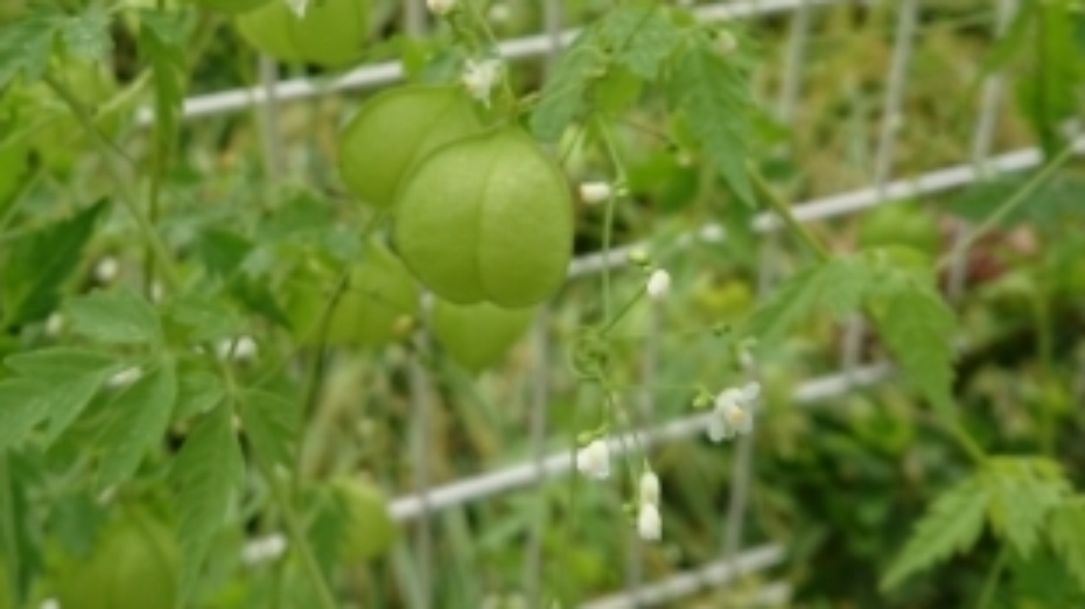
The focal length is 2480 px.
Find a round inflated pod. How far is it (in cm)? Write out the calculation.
Position in the image: (488, 222)
Endpoints: (414, 169), (561, 278)
Apparent size = √((561 - 414)² + (278 - 169)²) = 183 px
Physical size ≈ 2.7 cm
Distance = focal length · physical size / apparent size = 2480 · 2.7 / 183 = 36.6 cm
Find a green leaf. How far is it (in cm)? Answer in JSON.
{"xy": [19, 407], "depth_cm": 38.3}
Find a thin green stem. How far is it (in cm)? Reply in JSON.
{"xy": [323, 589], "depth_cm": 42.8}
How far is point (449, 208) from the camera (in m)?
0.370
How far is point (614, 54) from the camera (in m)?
0.385
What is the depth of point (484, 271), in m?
0.371
